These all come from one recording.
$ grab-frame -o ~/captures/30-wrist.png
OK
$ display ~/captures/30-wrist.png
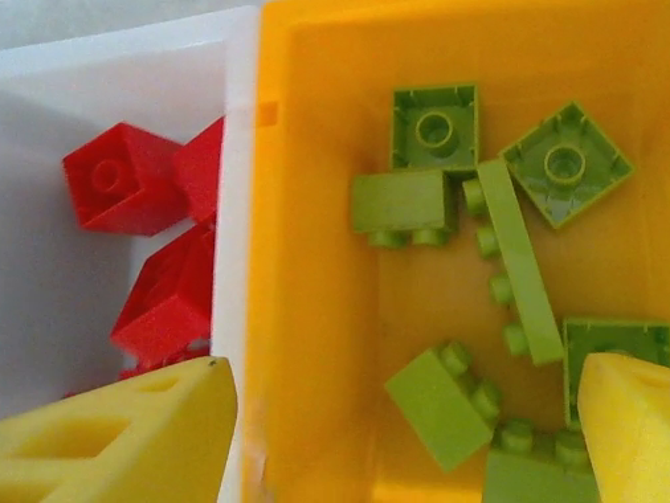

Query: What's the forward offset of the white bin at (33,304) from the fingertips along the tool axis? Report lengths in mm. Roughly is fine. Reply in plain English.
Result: Only counting the approach direction, the white bin at (33,304) is forward of the fingertip plane by 84 millimeters.
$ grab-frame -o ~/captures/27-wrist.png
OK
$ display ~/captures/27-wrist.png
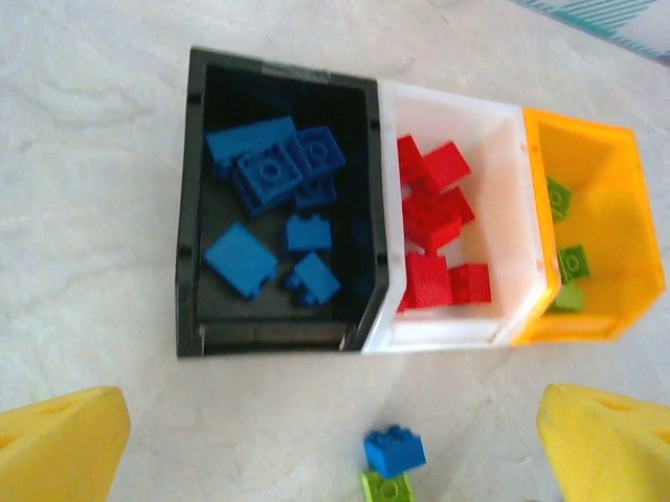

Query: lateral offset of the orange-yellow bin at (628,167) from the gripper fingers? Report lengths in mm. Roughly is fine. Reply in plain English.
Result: Seen from the wrist camera, the orange-yellow bin at (628,167) is offset from the fingertips by 253 millimeters right.
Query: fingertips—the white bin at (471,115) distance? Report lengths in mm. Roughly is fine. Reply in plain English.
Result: The gap from the gripper tips to the white bin at (471,115) is around 274 millimeters.
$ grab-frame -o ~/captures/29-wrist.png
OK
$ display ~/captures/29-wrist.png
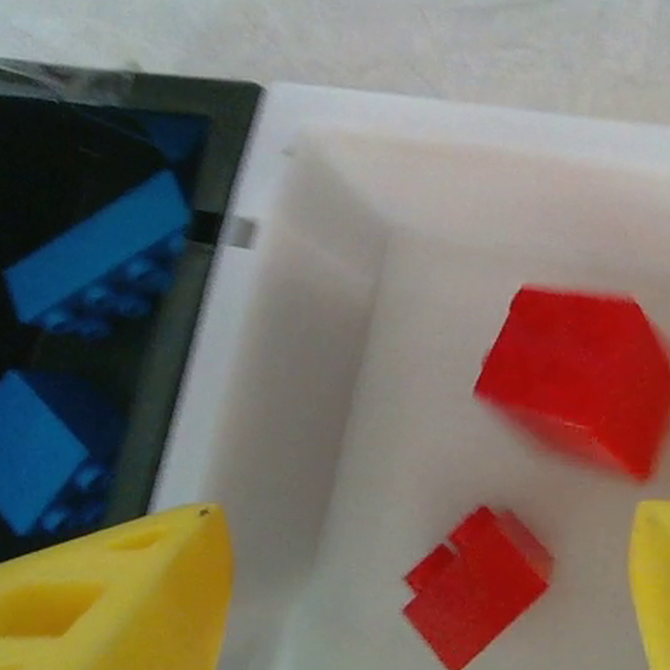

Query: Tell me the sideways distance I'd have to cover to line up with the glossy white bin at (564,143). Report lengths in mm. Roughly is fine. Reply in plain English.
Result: The side offset from the fingertips to the glossy white bin at (564,143) works out to 28 millimeters right.
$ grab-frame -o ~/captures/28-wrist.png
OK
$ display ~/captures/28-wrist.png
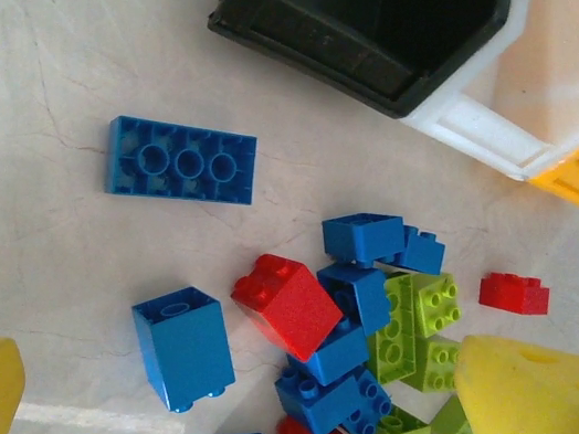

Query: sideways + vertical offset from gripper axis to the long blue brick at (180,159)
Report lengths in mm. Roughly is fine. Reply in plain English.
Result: Aligning the claw with the long blue brick at (180,159) in the tool frame takes 24 millimeters left and 3 millimeters up.
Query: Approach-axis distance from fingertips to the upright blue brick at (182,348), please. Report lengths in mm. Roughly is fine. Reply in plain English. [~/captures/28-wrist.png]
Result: Along the gripper's pointing direction, the upright blue brick at (182,348) lies ahead of the fingertips by 65 millimeters.
